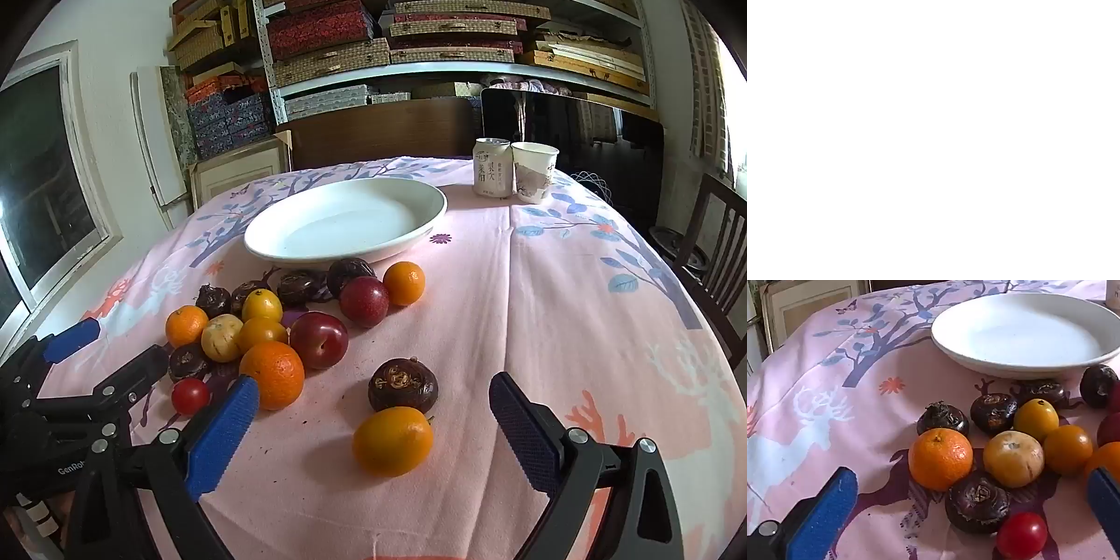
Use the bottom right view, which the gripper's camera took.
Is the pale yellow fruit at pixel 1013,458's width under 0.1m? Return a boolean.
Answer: True
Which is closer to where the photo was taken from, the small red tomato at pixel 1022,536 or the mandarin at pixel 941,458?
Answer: The small red tomato
